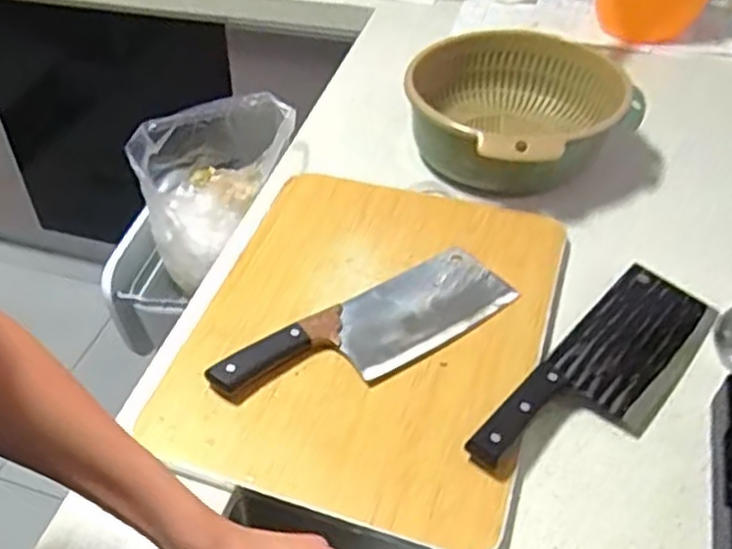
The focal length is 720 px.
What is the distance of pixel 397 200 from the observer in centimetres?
79.6

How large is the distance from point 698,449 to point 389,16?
84.9cm

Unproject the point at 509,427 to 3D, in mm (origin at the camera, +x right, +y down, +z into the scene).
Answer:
(107, 117, 557)

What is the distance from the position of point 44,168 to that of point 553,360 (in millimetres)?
1553

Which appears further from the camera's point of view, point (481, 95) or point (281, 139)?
point (481, 95)

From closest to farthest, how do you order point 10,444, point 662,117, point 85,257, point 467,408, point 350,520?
point 10,444, point 350,520, point 467,408, point 662,117, point 85,257

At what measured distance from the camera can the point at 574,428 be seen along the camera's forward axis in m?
0.601

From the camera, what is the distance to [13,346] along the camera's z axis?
0.383 m

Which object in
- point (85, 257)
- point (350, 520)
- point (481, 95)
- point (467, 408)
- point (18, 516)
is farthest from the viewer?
point (85, 257)

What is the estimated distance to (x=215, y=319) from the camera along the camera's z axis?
26.02 inches

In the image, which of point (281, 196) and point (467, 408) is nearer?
point (467, 408)

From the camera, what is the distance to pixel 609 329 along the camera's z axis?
66.3cm

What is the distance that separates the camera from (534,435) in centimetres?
60.0

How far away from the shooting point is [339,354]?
624 mm

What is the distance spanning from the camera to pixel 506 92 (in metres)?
0.942

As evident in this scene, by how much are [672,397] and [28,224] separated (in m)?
1.606

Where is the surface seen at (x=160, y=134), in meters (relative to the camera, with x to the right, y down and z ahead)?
(-0.236, -0.160, 0.829)

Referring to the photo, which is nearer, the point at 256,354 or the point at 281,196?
the point at 256,354

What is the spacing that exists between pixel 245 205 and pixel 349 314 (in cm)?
24.8

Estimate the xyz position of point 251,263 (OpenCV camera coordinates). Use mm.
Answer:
(-114, -10, 714)

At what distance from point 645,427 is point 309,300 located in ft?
0.992

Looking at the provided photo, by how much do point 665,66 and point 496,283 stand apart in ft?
1.886

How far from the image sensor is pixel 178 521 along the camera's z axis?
39.7 cm
